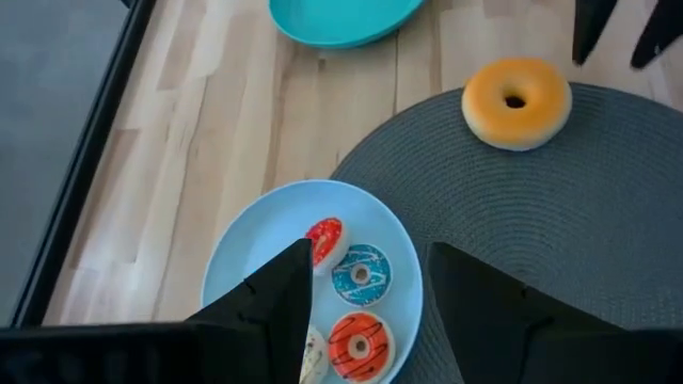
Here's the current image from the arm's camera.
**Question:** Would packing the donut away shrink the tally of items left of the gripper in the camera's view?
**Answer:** No.

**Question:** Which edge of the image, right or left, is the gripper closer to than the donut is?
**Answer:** Left.

